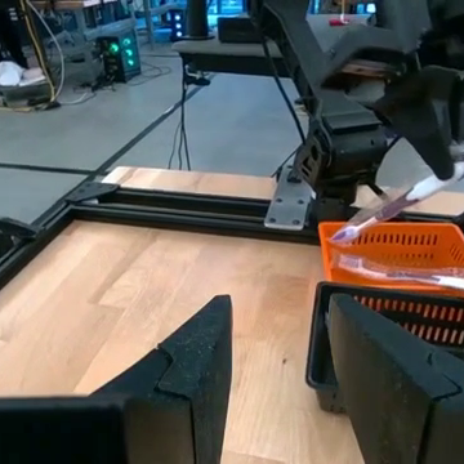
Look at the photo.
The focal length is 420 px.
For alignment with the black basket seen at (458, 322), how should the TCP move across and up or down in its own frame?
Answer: 0.180 meters to the right, 0.139 meters down
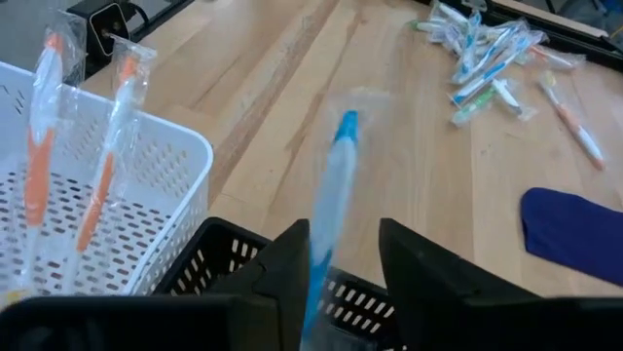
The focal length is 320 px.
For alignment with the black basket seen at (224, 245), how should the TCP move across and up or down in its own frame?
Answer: 0.069 meters to the left, 0.059 meters down
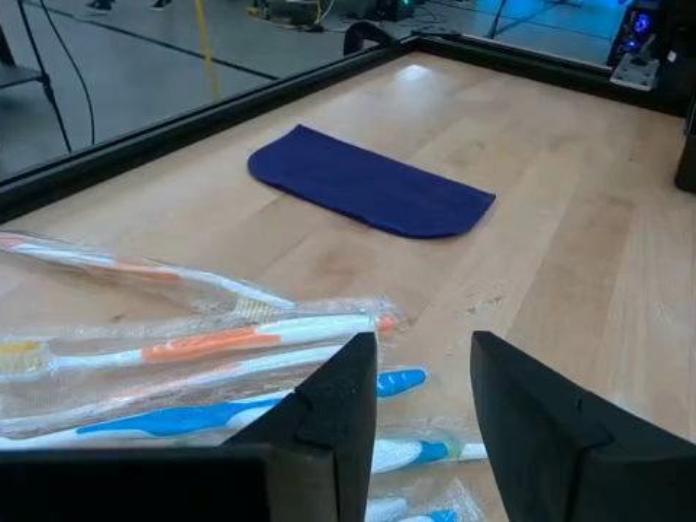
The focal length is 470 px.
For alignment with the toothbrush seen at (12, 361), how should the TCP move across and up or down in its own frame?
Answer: 0.180 meters to the left, 0.060 meters down
